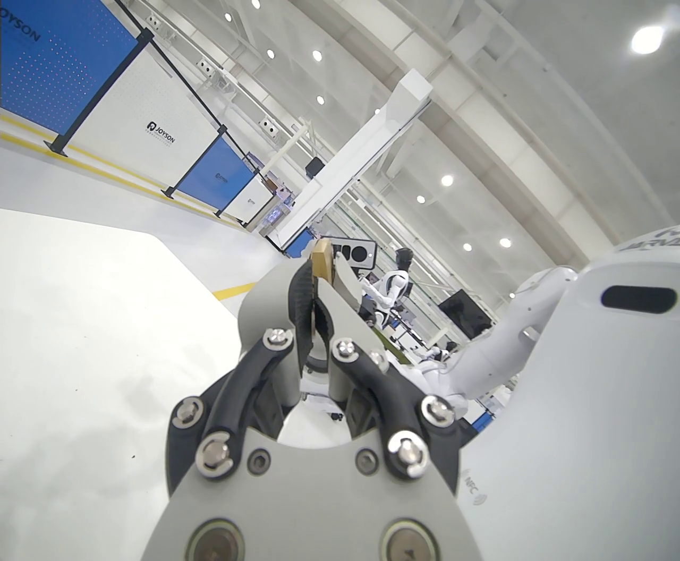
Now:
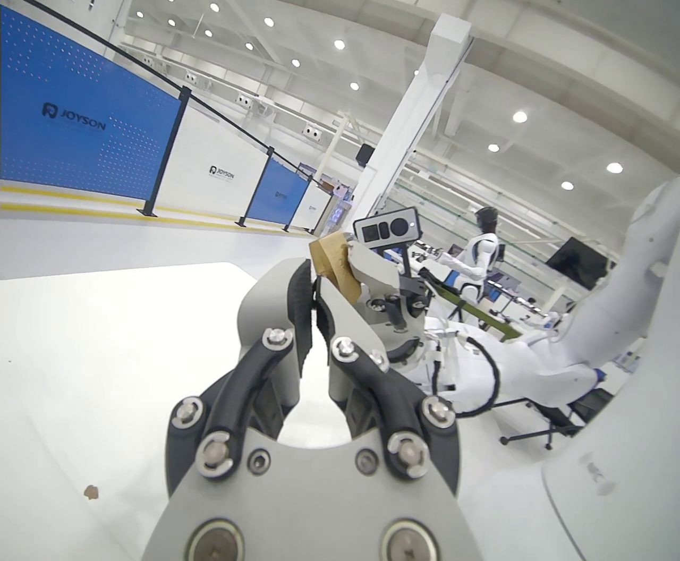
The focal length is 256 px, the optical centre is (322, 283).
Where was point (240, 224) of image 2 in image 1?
[167, 194]
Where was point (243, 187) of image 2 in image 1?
[181, 155]
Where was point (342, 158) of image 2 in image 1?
[292, 163]
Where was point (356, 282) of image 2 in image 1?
hidden
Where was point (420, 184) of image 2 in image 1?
[355, 211]
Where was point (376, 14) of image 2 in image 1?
[358, 44]
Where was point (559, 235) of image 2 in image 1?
[452, 285]
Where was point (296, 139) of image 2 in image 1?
[250, 127]
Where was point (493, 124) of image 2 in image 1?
[425, 179]
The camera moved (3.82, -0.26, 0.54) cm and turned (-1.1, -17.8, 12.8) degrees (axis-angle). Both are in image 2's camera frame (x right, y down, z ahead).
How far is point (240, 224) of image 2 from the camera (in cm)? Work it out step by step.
Same point in image 1: (167, 194)
Lens distortion: small
Corrected for the turn = (167, 194) rotated by (1.1, 17.8, -12.8) degrees = (246, 224)
Shift in x = 246 - 240 = 6 px, too small to triangulate
Depth ≈ 357.0 cm
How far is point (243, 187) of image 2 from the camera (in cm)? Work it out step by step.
Same point in image 1: (181, 155)
Lens distortion: small
Corrected for the turn = (181, 155) rotated by (1.1, 17.8, -12.8) degrees = (249, 187)
Shift in x = 249 - 243 = 6 px, too small to triangulate
Depth ≈ 332.7 cm
